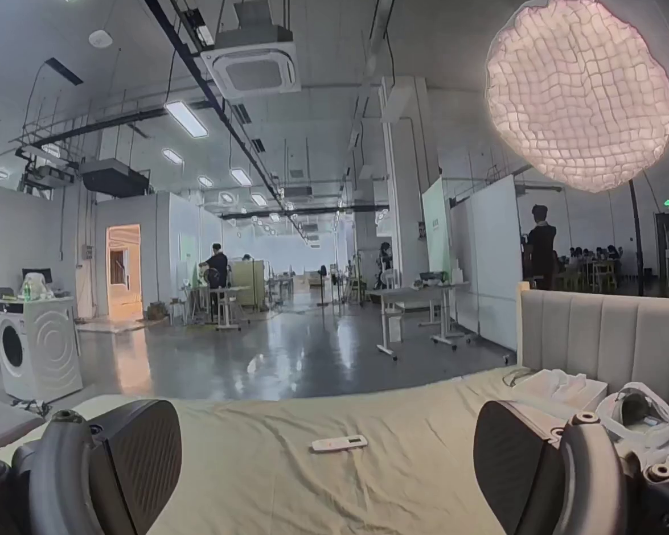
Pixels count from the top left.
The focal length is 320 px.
<question>Straight-line distance, the spot at (x=189, y=299) to the spot at (x=318, y=118)? Give it in cm.</question>
<answer>534 cm</answer>
<question>Find the depth of the spot at (x=346, y=53). Give it in cm.</question>
<answer>544 cm</answer>
<question>Tell me how far into the scene the spot at (x=245, y=378) sits, measured from the camera. Give it in cm.</question>
<answer>307 cm</answer>
<question>What's the range from the camera to the spot at (x=189, y=299)? Give it in cm.</question>
<answer>646 cm</answer>
<question>How far is the spot at (x=318, y=118) from me, looking through this camera? Give it in cm.</question>
<answer>762 cm</answer>
<question>Which sits in front relative to the camera, the spot at (x=257, y=369) or the spot at (x=332, y=179)?</question>
<answer>the spot at (x=257, y=369)</answer>
<question>Please report the distance between the lens and the spot at (x=202, y=54). Give it in cm.</question>
<answer>276 cm</answer>
<question>Distance between the spot at (x=346, y=53) and the spot at (x=245, y=378) please
Give it in cm.</question>
<answer>594 cm</answer>
